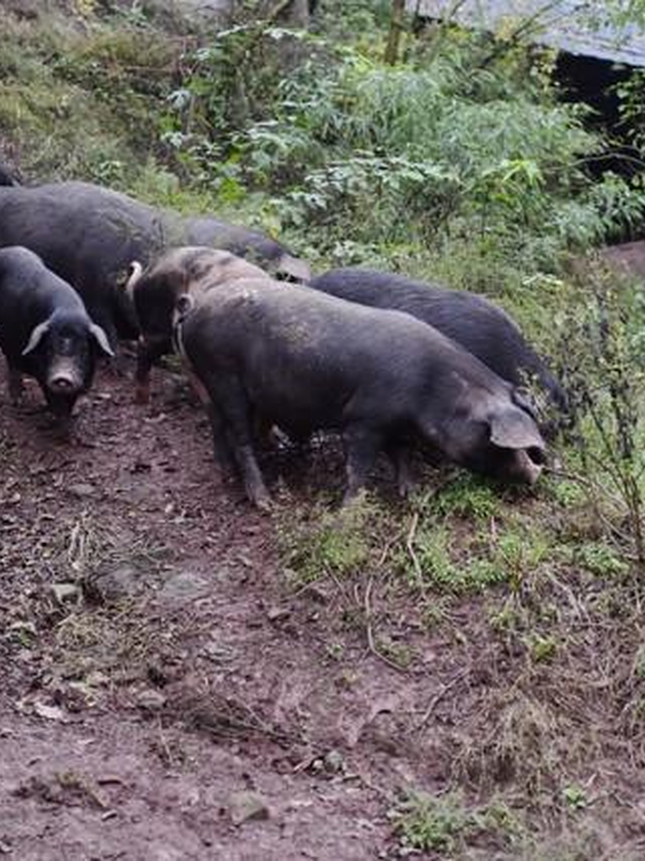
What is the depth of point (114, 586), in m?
6.215
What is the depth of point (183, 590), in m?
6.215
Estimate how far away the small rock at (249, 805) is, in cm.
496.1
